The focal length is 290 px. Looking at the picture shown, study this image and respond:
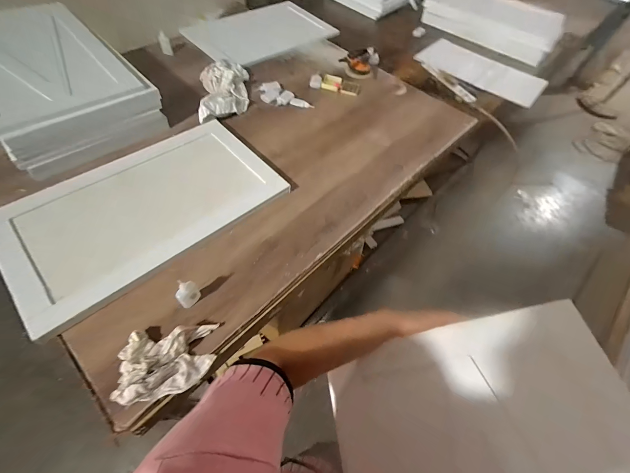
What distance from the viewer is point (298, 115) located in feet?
3.547

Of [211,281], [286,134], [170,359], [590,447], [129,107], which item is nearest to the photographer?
[590,447]

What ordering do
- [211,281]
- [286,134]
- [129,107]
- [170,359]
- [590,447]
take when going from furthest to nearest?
[286,134] > [129,107] > [211,281] > [170,359] > [590,447]

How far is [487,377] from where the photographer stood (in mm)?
416

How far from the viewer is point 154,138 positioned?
90.1 cm

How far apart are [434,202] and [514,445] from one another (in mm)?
2006

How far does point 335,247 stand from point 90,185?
596 millimetres

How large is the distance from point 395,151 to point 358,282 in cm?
105.8

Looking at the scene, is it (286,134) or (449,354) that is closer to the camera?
(449,354)

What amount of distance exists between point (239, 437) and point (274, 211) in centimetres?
58.4

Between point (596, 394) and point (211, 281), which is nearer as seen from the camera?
point (596, 394)

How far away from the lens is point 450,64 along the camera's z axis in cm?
131.8

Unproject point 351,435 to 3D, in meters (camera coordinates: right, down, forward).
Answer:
(0.058, 0.311, 0.449)

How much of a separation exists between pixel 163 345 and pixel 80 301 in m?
0.187

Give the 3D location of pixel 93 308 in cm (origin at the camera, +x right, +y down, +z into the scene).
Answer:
(-43.7, 14.1, 56.4)

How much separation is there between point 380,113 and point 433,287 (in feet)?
5.029

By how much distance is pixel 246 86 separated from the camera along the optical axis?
1.129m

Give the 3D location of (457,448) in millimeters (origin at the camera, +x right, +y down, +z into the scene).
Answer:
(196, 293, 395)

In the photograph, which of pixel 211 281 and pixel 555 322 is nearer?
pixel 555 322

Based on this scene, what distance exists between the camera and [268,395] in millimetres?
304

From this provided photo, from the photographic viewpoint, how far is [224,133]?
0.937 m

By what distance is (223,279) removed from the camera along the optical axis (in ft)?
2.179

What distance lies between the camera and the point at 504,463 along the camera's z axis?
373 millimetres
